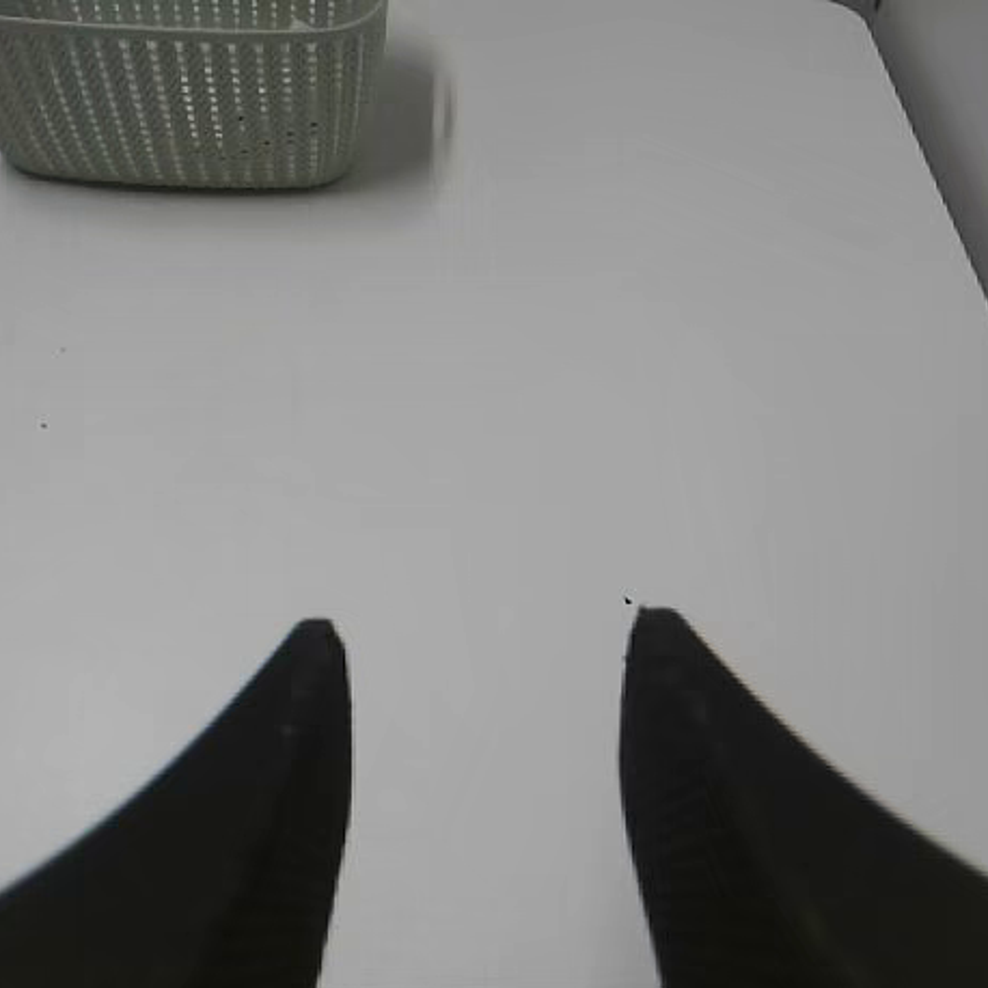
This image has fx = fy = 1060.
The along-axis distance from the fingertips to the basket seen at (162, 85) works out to 39 cm.
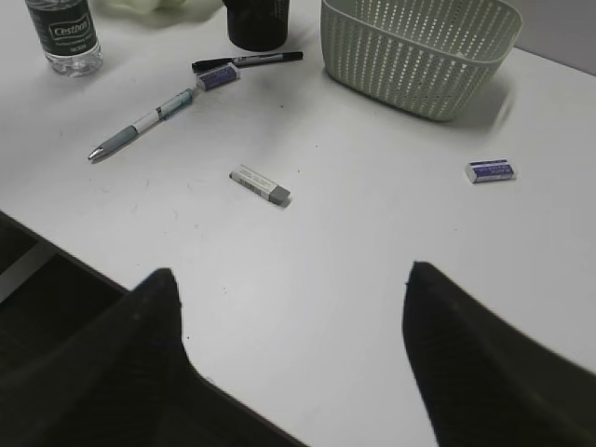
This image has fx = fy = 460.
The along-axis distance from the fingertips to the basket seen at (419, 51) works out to 37 cm.
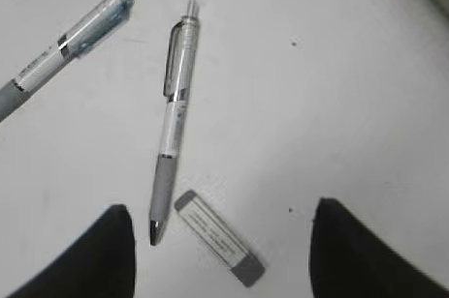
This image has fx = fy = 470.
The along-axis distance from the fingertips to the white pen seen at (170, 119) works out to 15 cm.
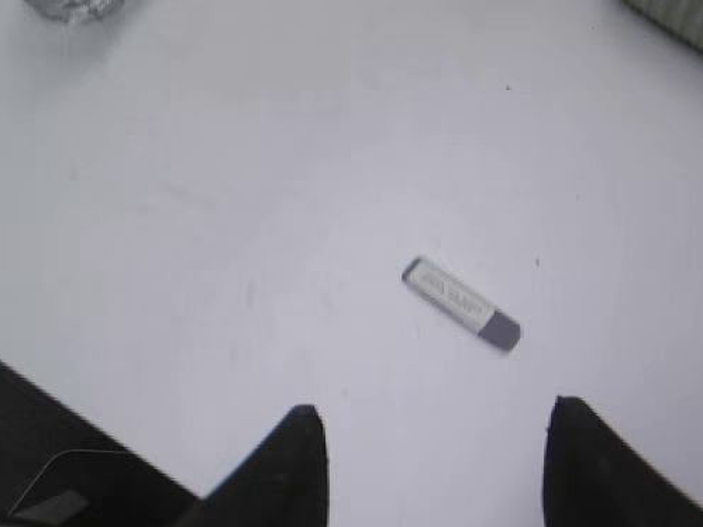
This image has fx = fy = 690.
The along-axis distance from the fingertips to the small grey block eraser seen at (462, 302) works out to 20 cm.
